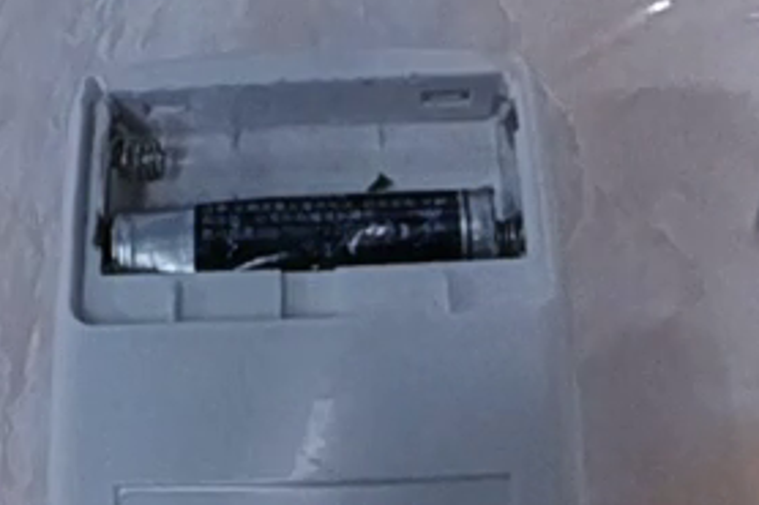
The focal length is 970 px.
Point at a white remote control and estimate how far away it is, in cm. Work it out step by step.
Pixel: (318, 465)
Opposite edges: (51, 468), (583, 461)
Span in pixels = √((583 − 51)² + (468 − 461)²) = 532 px
Actual span ≈ 5.2 cm
Distance from the camera = focal length × actual span ÷ span in pixels = 970 × 5.2 ÷ 532 = 9.5 cm
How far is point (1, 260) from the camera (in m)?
0.30
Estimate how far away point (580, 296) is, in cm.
15.1
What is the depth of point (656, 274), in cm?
14.1
